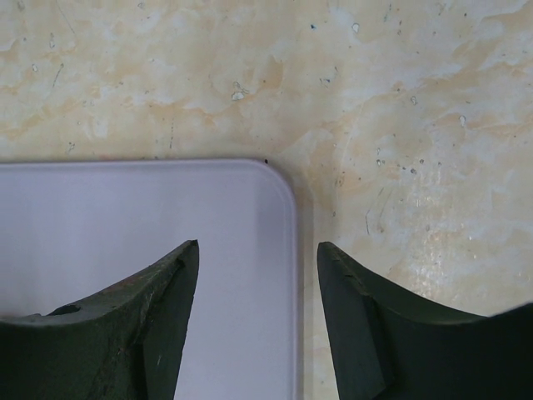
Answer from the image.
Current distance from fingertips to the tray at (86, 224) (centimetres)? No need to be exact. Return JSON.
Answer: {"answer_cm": 17}
